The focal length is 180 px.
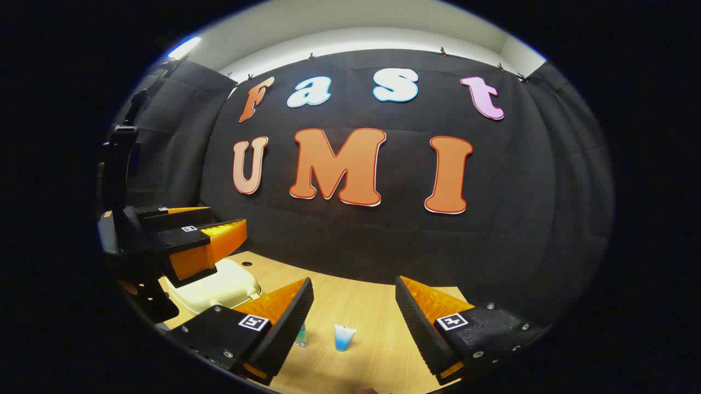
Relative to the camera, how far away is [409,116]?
0.511m

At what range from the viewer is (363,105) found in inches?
21.72

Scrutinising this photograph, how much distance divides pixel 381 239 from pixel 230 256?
2.382 ft

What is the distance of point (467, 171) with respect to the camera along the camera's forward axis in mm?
478

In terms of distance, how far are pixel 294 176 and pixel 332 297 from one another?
52.0cm

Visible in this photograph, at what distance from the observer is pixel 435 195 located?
516 millimetres

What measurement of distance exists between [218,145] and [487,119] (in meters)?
1.373

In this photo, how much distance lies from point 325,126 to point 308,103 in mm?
179

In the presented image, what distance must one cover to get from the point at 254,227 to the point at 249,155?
0.395 meters

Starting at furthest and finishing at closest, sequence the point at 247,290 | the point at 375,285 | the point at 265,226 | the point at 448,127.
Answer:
the point at 265,226 > the point at 375,285 > the point at 448,127 > the point at 247,290

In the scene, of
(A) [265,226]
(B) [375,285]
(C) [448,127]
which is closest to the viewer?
(C) [448,127]

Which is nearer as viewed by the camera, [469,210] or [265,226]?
[469,210]

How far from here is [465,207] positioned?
1.616 ft

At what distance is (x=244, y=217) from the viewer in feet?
2.428

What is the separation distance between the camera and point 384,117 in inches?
21.03

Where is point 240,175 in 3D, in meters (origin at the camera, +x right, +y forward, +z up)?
(-0.543, 0.721, 0.145)

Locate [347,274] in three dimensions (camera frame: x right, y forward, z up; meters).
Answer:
(-0.019, 0.646, -0.328)

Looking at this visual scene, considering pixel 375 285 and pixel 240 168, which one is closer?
pixel 375 285

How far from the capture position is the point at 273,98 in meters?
0.673

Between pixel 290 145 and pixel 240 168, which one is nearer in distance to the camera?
pixel 290 145

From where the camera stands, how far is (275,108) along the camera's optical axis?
66.6 cm

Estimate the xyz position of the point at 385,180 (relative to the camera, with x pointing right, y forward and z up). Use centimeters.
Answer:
(10.6, 55.1, 7.7)

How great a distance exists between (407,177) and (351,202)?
206mm
